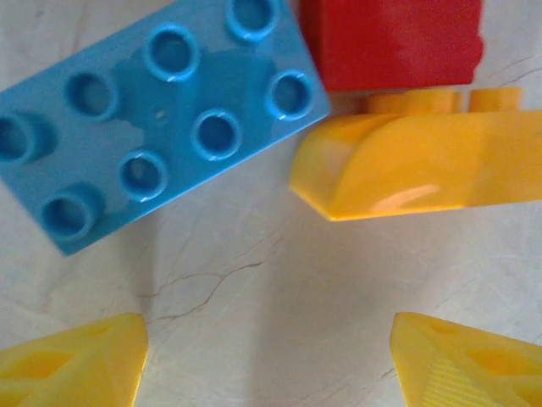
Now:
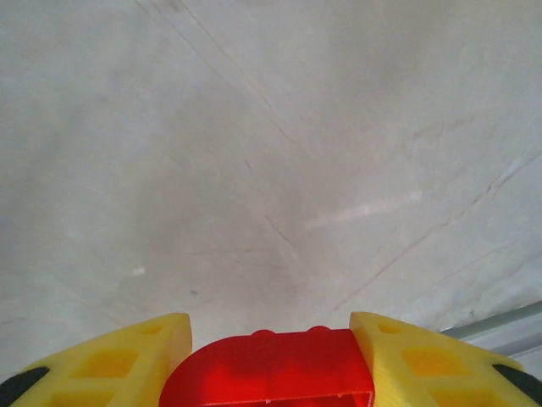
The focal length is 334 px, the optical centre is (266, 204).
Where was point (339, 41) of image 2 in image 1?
[284, 323]
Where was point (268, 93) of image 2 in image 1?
[218, 386]
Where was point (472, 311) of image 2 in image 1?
out of view
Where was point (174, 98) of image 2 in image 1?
out of view
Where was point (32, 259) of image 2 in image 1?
out of view
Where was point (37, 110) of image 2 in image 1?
out of view
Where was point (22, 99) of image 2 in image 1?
out of view
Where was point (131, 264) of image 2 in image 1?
out of view
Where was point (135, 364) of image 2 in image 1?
on the gripper
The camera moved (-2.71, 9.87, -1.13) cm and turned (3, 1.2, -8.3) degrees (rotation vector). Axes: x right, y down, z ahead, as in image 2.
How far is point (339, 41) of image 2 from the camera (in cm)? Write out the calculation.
Same point in image 1: (284, 323)
Lens distortion: small
With the camera's turn undone = (284, 323) rotated by (-3, -1.2, 8.3) degrees = (258, 344)
Disparity in y = 344 − 41 = 303 px
Pixels from centre = 344 − 204 = 140 px
Depth = (focal length × move down − pixels from centre × move ahead) ÷ disparity = (334 × 9.87 − 140 × (-1.13)) ÷ 303 = (3296.58 − (-158.2)) ÷ 303 = 3454.78 ÷ 303 = 11.4 cm
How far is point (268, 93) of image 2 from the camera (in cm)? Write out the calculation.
Same point in image 1: (218, 386)
Lens distortion: small
With the camera's turn undone = (218, 386) rotated by (-3, -1.2, 8.3) degrees = (181, 400)
Disparity in y = 400 − 93 = 307 px
Pixels from centre = 400 − 204 = 196 px
Depth = (focal length × move down − pixels from centre × move ahead) ÷ disparity = (334 × 9.87 − 196 × (-1.13)) ÷ 307 = (3296.58 − (-221.48)) ÷ 307 = 3518.06 ÷ 307 = 11.5 cm
